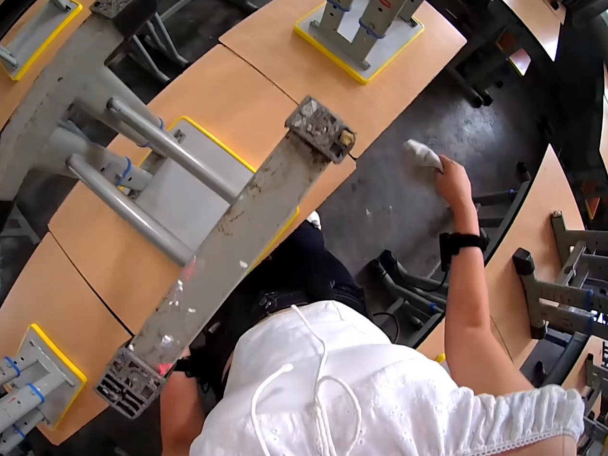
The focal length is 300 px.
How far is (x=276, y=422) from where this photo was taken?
198mm

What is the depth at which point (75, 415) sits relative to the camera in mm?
540

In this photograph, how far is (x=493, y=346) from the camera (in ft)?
0.934

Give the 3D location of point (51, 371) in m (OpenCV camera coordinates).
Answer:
(-0.649, 0.387, 0.499)

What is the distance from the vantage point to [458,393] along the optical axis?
0.198 metres

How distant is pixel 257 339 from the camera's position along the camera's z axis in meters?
0.380

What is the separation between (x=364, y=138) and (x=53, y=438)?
4.305 feet

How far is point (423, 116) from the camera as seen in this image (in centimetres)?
148.2

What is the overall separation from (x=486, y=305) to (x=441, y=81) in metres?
1.554

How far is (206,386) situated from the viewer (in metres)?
0.464

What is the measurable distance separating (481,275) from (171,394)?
0.513 meters

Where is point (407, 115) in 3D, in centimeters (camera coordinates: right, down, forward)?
(57.6, -59.4, 144.8)

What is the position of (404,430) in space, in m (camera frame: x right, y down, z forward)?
(0.081, 0.141, 0.168)

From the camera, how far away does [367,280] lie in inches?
53.20

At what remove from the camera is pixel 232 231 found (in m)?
0.212

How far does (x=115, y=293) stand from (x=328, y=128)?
2.118 ft

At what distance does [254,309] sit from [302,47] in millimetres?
611
